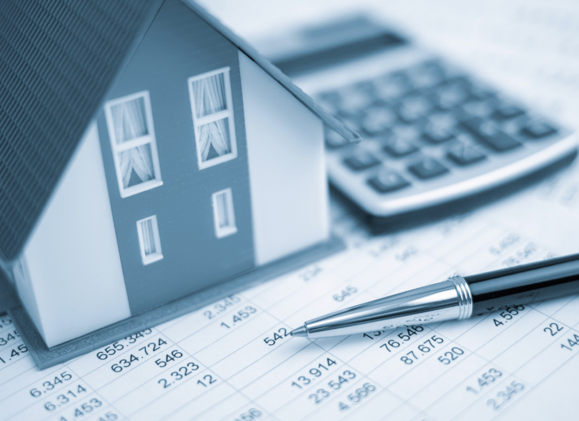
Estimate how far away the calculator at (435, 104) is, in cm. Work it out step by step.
Endpoints: (259, 44), (506, 183)
Physical size ≈ 7.5 cm
Size in pixels = √((506 - 259)² + (183 - 44)²) = 283 px
Focal length ≈ 1390 px
Depth = focal length × physical size / size in pixels = 1390 × 7.5 / 283 = 36.8 cm
